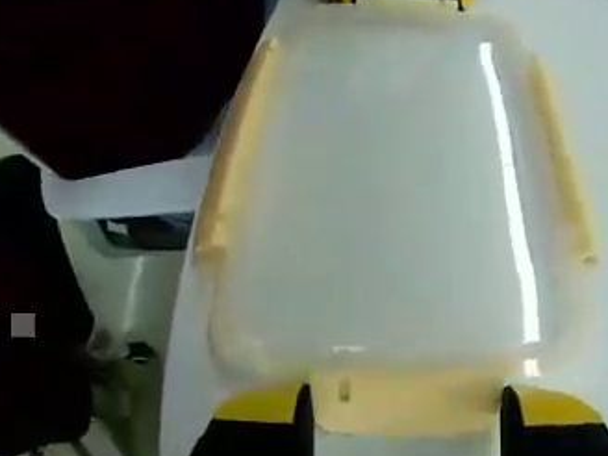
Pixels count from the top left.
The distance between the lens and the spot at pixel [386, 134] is 177 millimeters.
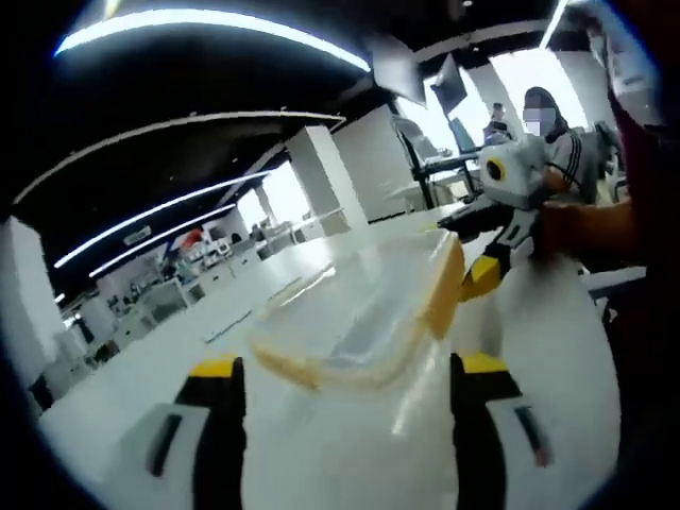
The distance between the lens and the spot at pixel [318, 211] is 4781 millimeters.
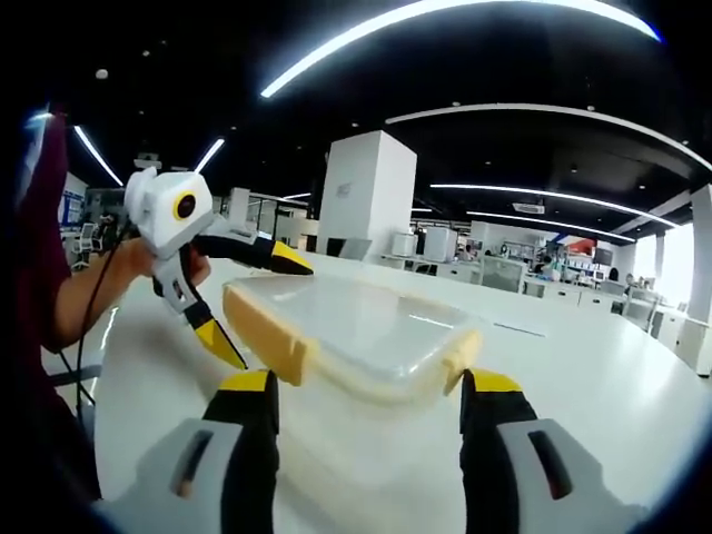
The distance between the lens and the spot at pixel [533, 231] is 5280 millimeters.
